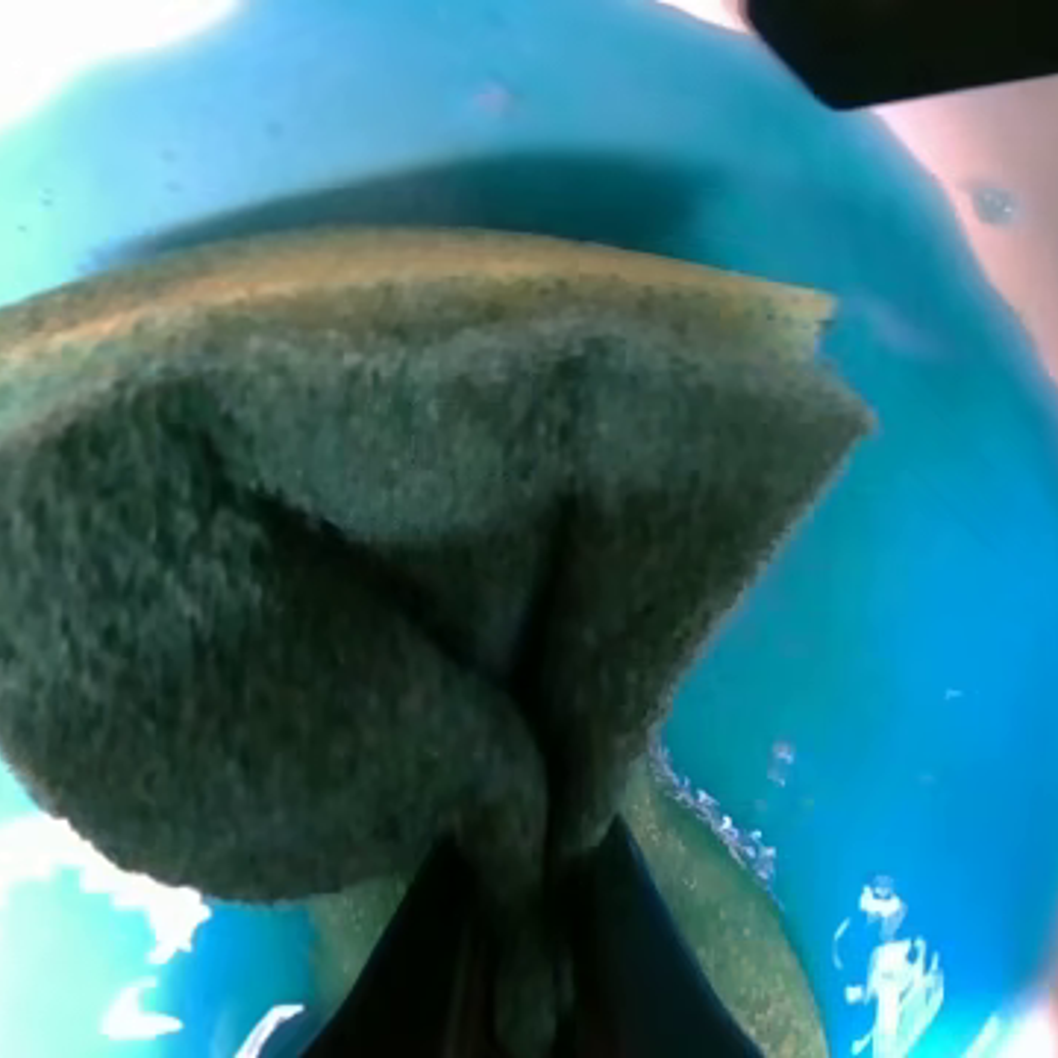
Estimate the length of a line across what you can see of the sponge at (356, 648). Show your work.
Actual span ~ 6.6 cm
Edges: (319, 895), (421, 230)
Span in pixels = sqrt((421 - 319)**2 + (895 - 230)**2) = 673 px
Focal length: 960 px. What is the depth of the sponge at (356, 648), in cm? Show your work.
Distance = focal length * actual span / span in pixels = 960 * 6.6 / 673 = 9.4 cm
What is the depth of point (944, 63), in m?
0.081
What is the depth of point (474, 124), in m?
0.094
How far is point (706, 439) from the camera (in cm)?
9.2
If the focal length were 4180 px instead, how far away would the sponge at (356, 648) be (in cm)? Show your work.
Distance = focal length * actual span / span in pixels = 4180 * 6.6 / 673 = 41.0 cm
